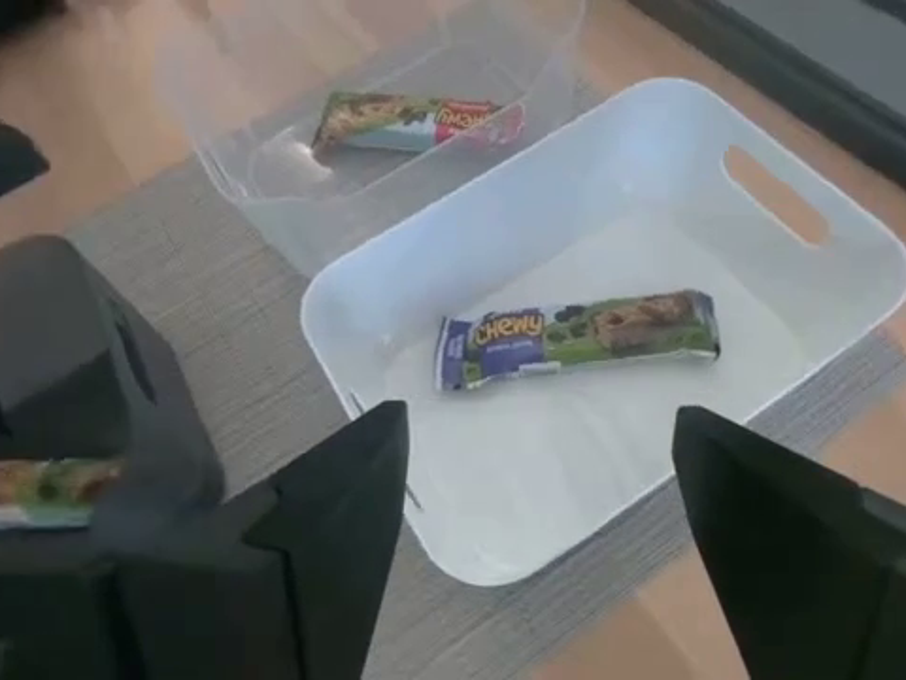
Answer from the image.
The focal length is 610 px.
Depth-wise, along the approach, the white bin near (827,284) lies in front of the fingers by 15.3cm.
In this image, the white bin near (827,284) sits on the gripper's right.
